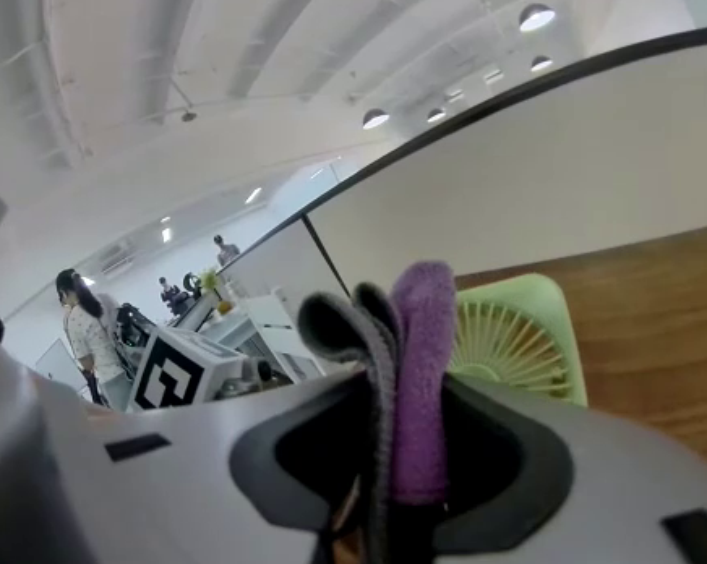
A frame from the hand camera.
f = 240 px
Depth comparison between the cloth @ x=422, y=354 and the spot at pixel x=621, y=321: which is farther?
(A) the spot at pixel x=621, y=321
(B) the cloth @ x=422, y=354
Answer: (A) the spot at pixel x=621, y=321
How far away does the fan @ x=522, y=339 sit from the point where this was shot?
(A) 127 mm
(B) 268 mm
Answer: (A) 127 mm
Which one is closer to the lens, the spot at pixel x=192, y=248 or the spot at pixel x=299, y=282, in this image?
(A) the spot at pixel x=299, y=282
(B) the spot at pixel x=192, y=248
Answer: (A) the spot at pixel x=299, y=282
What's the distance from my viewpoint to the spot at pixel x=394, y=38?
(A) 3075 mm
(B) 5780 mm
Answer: (A) 3075 mm
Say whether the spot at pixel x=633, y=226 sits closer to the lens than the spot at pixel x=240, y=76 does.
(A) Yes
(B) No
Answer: (A) Yes
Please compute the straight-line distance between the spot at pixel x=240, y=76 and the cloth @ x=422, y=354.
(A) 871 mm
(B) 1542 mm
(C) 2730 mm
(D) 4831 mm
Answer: (D) 4831 mm
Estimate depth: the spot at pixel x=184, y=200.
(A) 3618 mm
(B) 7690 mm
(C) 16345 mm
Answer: (A) 3618 mm
